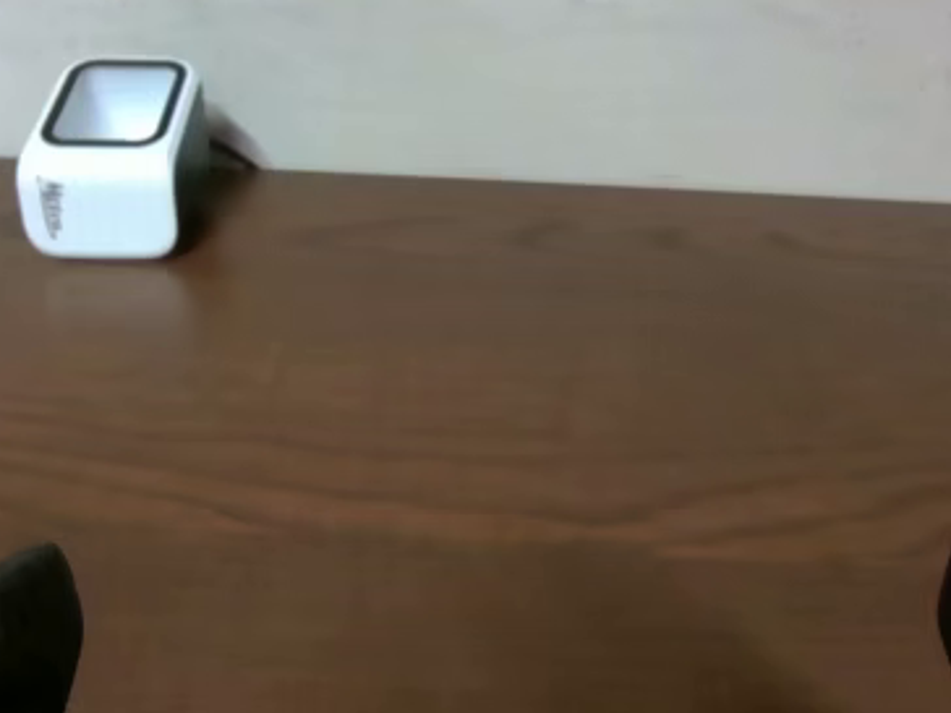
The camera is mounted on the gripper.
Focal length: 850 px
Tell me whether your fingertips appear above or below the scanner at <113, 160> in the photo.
The fingertips appear below the scanner at <113, 160> in the photo.
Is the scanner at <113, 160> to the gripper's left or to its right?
Left, as far as I can tell.
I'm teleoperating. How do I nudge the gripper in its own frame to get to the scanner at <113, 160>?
Move 21.2 centimetres left, 4.8 centimetres down and 38.2 centimetres forward.
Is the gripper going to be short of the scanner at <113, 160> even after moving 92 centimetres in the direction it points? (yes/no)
No
